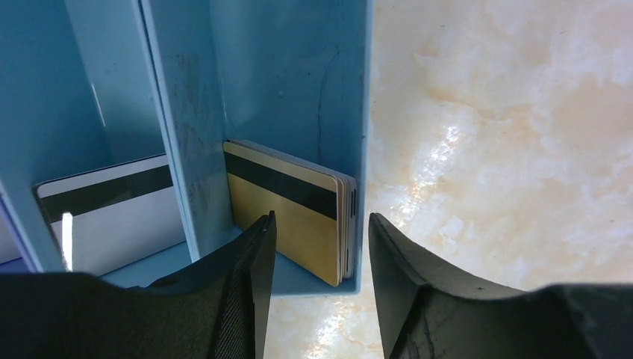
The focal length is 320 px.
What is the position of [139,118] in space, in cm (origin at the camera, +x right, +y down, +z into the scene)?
(-10.9, -3.7, 19.2)

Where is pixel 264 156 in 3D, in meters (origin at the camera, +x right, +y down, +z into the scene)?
(-0.028, -0.011, 0.159)

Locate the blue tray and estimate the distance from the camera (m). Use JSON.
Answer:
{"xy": [298, 75], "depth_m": 0.182}

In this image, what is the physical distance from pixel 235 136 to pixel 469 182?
150 millimetres

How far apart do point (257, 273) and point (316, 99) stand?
0.115 metres

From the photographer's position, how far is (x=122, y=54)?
17.8 cm

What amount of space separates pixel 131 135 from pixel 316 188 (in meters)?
0.131

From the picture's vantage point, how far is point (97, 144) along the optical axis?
0.187 m

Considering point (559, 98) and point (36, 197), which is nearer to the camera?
point (36, 197)

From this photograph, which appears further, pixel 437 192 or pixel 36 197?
pixel 437 192

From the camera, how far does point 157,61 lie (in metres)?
0.111

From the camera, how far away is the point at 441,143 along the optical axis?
197 millimetres

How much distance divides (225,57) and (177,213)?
91 mm

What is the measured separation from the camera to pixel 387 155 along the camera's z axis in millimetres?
200

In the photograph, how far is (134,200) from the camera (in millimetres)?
164

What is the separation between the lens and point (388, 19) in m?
0.169

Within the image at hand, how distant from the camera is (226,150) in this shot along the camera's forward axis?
179mm

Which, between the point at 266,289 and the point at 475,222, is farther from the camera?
the point at 475,222
